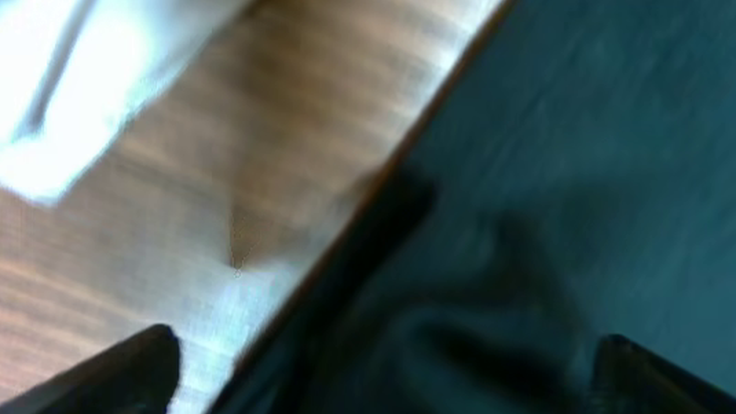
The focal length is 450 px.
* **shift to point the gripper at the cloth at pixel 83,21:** 5 cm left; 7 cm up
